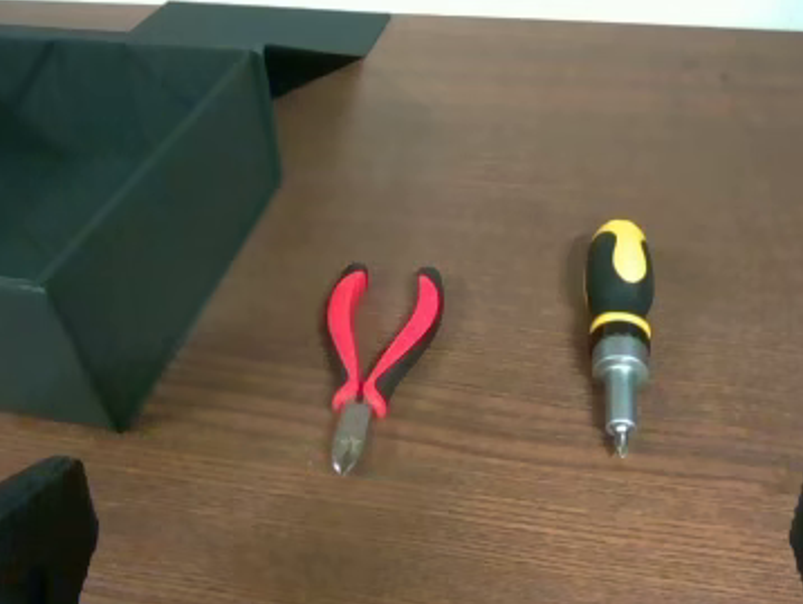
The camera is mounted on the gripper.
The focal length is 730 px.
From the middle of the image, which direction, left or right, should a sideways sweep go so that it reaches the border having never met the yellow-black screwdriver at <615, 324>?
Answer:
Left
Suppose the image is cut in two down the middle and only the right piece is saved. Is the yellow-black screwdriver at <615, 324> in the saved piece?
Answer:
Yes
